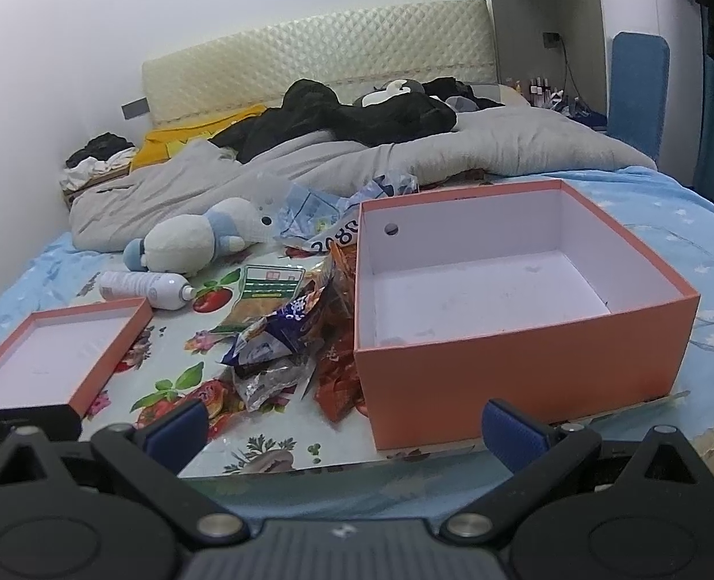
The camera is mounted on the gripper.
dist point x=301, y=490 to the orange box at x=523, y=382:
8.2 inches
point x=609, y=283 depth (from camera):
18.3 inches
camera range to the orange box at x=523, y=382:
13.0 inches
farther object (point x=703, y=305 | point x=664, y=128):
point x=664, y=128
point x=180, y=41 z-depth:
72.8 inches
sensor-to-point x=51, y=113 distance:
64.9 inches
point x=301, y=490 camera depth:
13.1 inches
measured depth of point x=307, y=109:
45.4 inches
